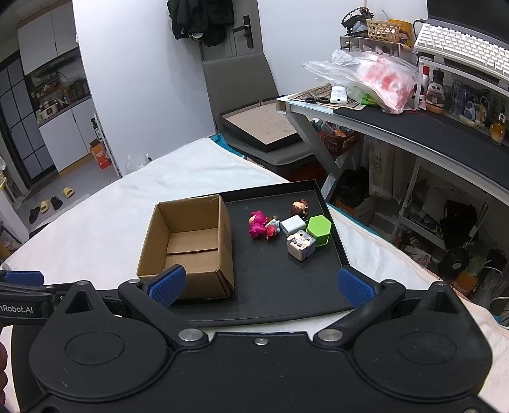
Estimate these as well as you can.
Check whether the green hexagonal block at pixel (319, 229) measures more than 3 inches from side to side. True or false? False.
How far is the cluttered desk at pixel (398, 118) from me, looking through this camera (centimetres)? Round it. 46 centimetres.
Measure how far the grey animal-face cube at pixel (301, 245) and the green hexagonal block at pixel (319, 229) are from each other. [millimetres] 51 millimetres.
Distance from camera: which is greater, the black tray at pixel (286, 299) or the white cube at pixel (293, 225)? The white cube.
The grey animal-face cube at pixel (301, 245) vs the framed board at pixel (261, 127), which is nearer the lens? The grey animal-face cube.
